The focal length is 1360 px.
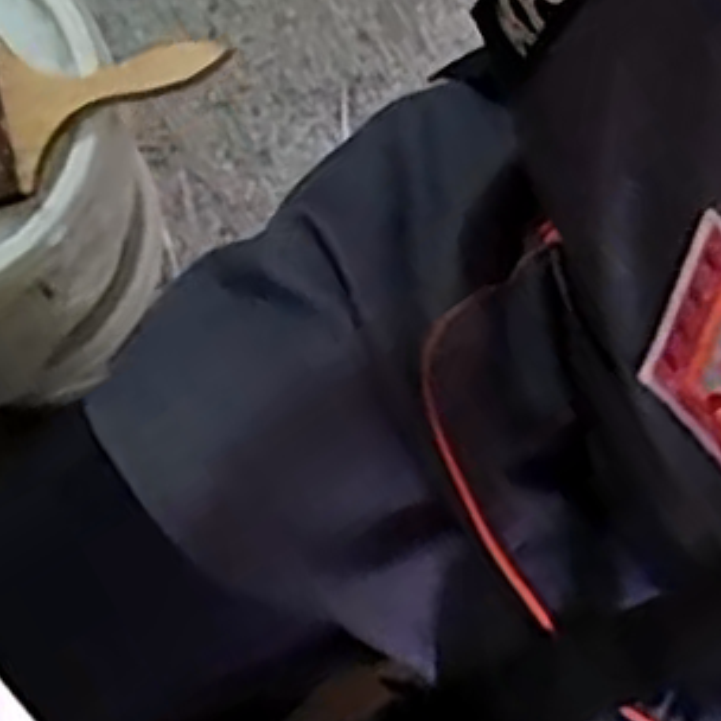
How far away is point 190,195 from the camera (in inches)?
49.83

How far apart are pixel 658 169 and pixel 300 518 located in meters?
0.23

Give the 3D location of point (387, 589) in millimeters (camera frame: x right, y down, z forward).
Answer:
(10, 84, 515)

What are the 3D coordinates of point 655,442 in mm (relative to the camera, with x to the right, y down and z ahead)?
(103, 28, 487)

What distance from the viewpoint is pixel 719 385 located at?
1.129 feet

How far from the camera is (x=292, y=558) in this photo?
510mm

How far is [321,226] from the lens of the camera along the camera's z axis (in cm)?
55.2

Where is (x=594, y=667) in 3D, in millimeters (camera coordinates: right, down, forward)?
(80, 104, 484)

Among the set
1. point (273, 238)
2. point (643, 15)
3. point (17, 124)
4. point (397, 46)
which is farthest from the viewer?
point (397, 46)

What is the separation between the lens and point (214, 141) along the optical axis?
4.188 ft

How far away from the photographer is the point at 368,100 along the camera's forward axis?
1.33 m

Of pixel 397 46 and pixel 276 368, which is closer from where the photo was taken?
pixel 276 368

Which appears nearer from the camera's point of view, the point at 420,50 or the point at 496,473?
the point at 496,473

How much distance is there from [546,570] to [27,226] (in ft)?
1.32

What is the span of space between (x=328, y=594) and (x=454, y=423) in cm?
7.8

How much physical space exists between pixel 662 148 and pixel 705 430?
0.269ft

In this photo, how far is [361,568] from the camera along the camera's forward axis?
0.51 meters

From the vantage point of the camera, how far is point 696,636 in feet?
1.55

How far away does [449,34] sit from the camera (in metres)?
1.33

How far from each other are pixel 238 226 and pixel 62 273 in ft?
1.53

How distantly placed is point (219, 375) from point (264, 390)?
1.9cm

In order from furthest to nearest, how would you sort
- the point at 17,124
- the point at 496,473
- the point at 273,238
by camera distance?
the point at 17,124
the point at 273,238
the point at 496,473

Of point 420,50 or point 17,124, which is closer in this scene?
point 17,124
